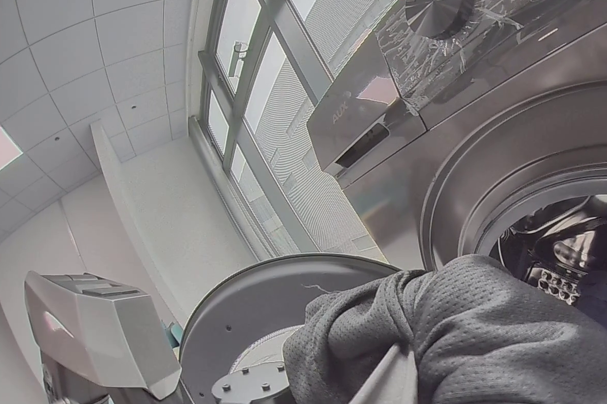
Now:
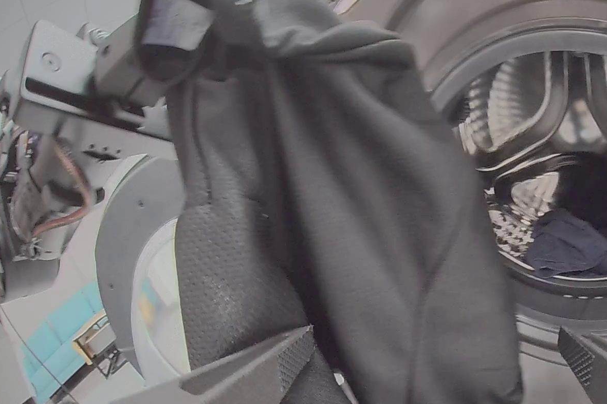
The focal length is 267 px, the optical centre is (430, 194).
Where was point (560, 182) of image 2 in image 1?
[597, 238]
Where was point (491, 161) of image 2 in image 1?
[531, 225]
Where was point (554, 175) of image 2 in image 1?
[591, 233]
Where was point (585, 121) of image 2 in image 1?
out of view
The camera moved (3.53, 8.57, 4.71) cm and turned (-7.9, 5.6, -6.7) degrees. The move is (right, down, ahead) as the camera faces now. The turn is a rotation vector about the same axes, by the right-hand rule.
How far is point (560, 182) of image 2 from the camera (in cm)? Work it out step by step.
Same point in image 1: (597, 238)
Lens distortion: too large to triangulate
Depth ≈ 50.2 cm
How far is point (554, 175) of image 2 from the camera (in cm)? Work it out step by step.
Same point in image 1: (591, 233)
Lens distortion: too large to triangulate
Depth ≈ 50.6 cm
